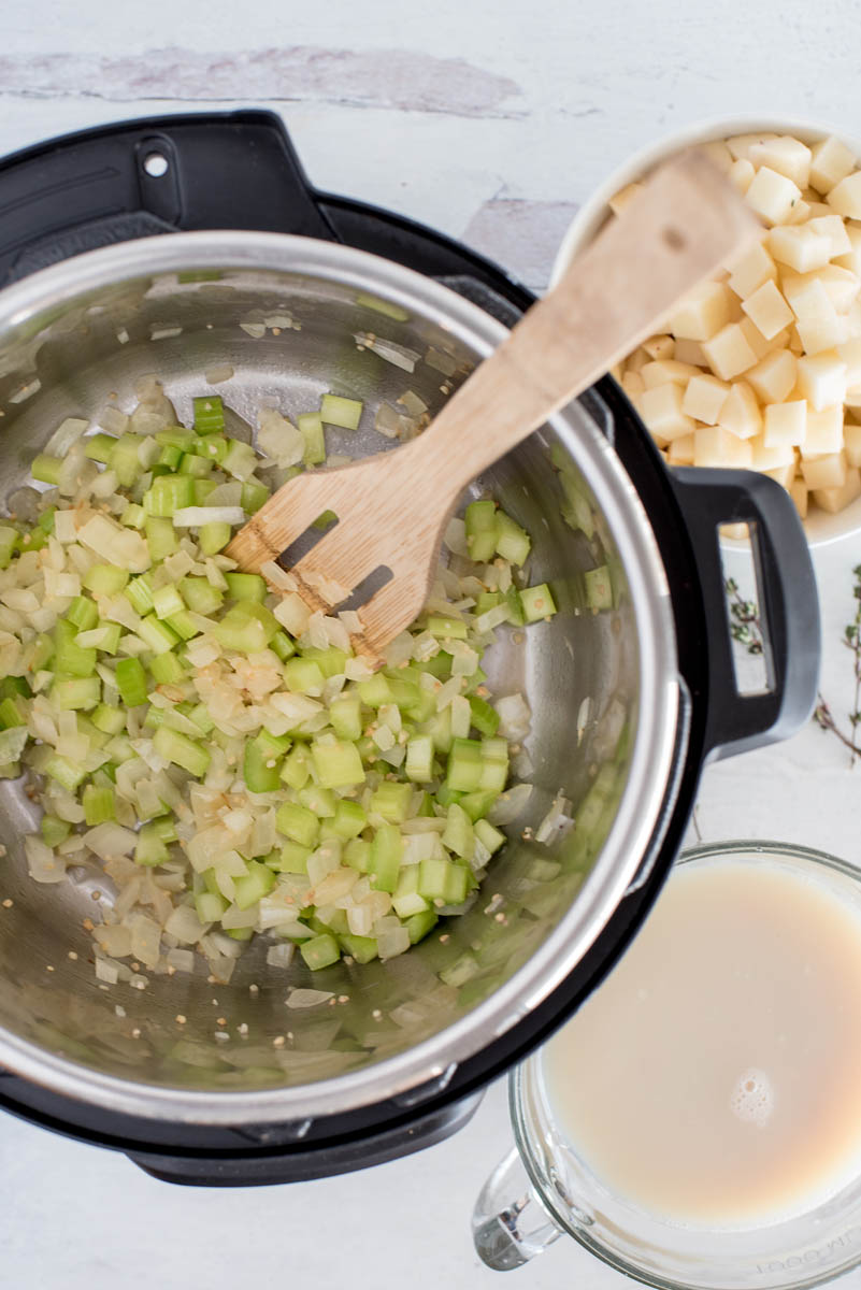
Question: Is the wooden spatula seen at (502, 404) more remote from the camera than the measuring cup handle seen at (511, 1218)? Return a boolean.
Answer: False

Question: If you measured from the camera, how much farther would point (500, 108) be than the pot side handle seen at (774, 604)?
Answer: 11.9 cm.

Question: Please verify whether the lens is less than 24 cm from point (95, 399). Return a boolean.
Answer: False

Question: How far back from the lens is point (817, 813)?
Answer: 59.1 cm.

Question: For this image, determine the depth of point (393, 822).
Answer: 54.9 cm.

